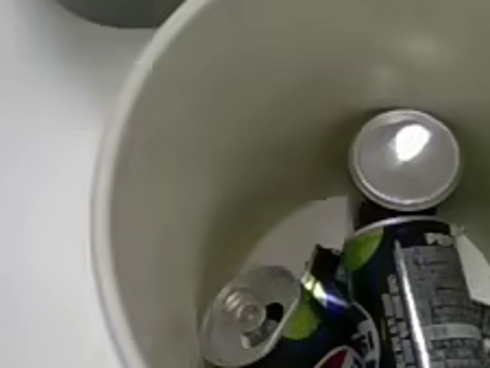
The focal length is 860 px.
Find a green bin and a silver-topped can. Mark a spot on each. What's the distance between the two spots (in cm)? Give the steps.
Green bin: at (173, 88), depth ≈ 30.9 cm
Silver-topped can: at (401, 160), depth ≈ 39.0 cm
Gap across the image ≈ 10.1 cm
Depth gap = 39.0 − 30.9 = 8.1 cm
Straight-line distance = √(gap across the image² + depth gap²) = √(10.1² + 8.1²) = 12.9 cm
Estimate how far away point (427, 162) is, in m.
0.390
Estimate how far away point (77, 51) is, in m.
0.542
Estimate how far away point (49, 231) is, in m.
0.497
